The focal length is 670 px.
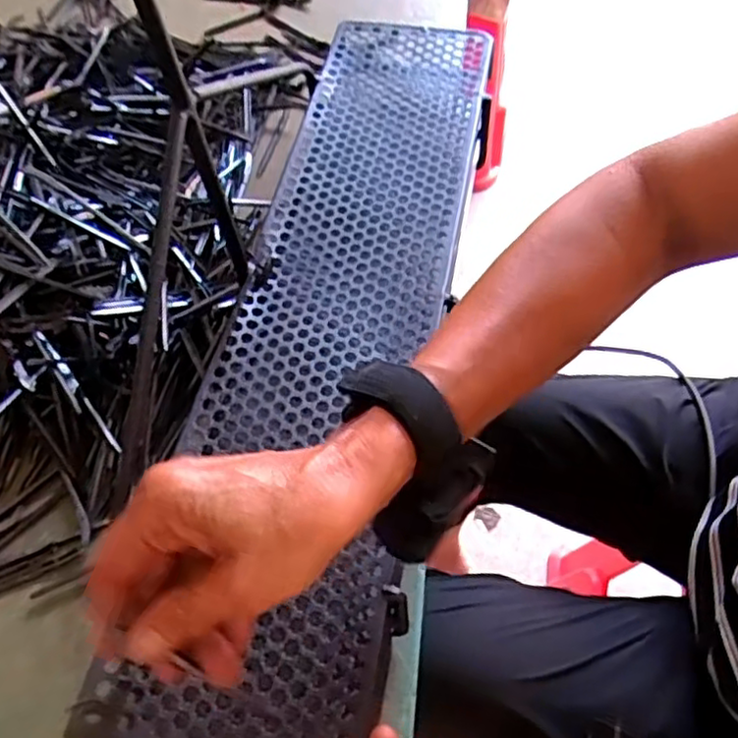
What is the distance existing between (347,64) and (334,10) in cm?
18.7

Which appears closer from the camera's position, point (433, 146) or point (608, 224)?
point (608, 224)

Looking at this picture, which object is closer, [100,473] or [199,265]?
[100,473]

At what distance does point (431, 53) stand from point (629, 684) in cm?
52.9

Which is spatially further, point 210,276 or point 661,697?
point 210,276

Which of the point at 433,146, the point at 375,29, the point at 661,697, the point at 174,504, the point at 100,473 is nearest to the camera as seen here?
the point at 174,504

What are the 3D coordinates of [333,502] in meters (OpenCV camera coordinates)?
(-0.014, 0.052, 0.261)

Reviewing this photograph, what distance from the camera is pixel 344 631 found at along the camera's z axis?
1.142 ft

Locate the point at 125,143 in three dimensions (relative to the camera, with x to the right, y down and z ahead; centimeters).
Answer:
(-20.8, -19.2, 59.1)

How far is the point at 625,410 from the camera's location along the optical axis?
0.535m

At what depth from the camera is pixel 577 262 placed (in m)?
0.315

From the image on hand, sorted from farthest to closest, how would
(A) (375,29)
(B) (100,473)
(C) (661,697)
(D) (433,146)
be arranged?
(A) (375,29)
(D) (433,146)
(B) (100,473)
(C) (661,697)

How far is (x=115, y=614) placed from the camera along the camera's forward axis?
0.268 metres

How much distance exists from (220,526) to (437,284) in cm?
26.0

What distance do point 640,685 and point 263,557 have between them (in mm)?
322

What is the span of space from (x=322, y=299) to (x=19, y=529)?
26.1 centimetres

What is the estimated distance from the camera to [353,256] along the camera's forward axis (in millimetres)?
485

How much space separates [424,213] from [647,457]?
25.6 centimetres

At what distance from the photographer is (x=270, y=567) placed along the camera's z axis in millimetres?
252

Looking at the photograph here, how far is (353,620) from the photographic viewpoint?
0.350 m

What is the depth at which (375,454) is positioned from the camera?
0.900ft

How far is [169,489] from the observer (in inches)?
9.98

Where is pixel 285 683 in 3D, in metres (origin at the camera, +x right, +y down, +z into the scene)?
(-0.042, 0.159, 0.336)
